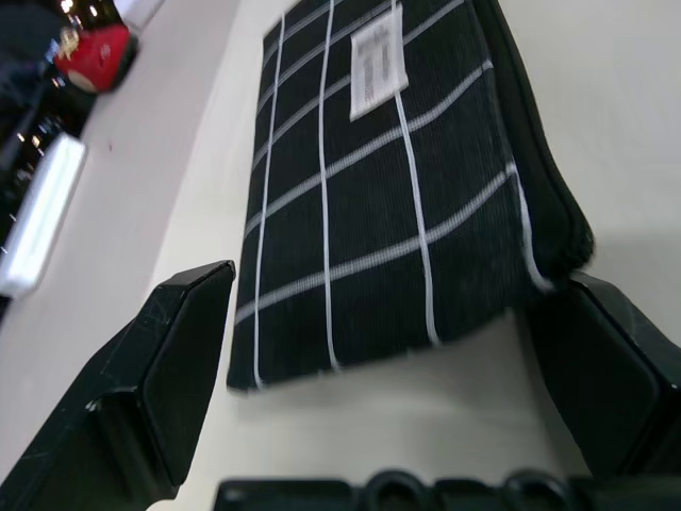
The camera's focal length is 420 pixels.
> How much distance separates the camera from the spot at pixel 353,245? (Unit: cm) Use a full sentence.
The depth of the spot at pixel 353,245 is 11.7cm.
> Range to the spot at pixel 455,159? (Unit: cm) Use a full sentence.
The z-distance from the camera to the spot at pixel 455,159 is 10.0cm.
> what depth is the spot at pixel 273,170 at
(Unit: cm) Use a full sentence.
The distance from the camera to the spot at pixel 273,170 is 16.7cm.
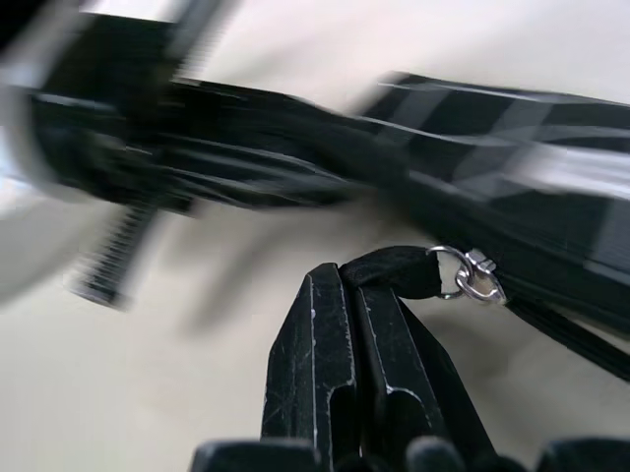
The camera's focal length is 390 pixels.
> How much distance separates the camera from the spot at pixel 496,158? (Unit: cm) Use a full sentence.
The depth of the spot at pixel 496,158 is 11.9cm.
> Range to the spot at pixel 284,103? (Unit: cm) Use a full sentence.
The z-distance from the camera to the spot at pixel 284,103 is 10.6cm.
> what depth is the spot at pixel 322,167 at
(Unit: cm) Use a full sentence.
The distance from the camera to the spot at pixel 322,167 is 9.9cm.
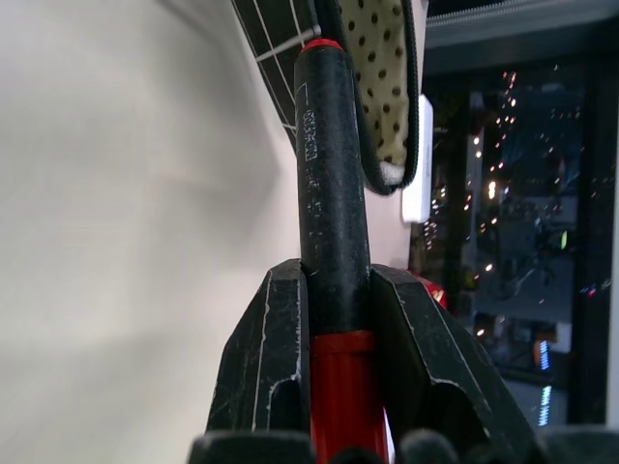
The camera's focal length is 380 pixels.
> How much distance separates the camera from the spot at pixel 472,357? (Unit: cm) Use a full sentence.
The depth of the spot at pixel 472,357 is 6.1cm.
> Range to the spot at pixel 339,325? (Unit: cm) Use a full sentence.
The z-distance from the camera to the spot at pixel 339,325 is 8.2cm.
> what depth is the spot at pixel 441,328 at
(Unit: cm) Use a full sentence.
The distance from the camera to the spot at pixel 441,328 is 6.6cm.
